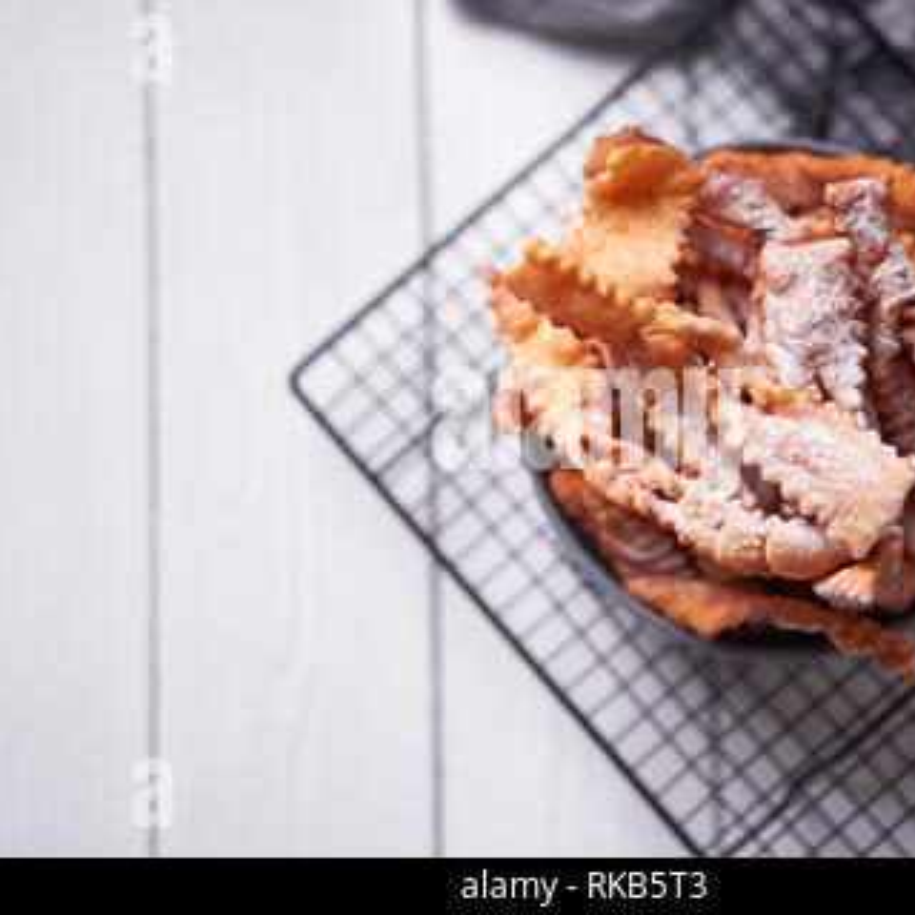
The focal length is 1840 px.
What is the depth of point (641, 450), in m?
0.569
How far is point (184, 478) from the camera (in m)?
0.760
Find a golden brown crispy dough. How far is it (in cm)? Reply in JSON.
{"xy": [713, 596], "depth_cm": 59.8}
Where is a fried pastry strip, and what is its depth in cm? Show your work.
Location: (639, 467)
Edge pixels: (490, 304), (807, 579)
Apparent size = √((807 − 490)² + (579 − 304)²) = 420 px
True size ≈ 12.9 cm
Distance = focal length × true size ÷ apparent size = 1840 × 12.9 ÷ 420 = 56.5 cm
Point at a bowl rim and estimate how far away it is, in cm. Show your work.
Location: (747, 641)
Edge pixels: (696, 647), (862, 150)
Apparent size = √((862 − 696)² + (647 − 150)²) = 524 px
True size ≈ 18.0 cm
Distance = focal length × true size ÷ apparent size = 1840 × 18.0 ÷ 524 = 63.2 cm
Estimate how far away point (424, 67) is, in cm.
76.6
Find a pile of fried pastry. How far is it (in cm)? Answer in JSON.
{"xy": [793, 387], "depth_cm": 56.0}
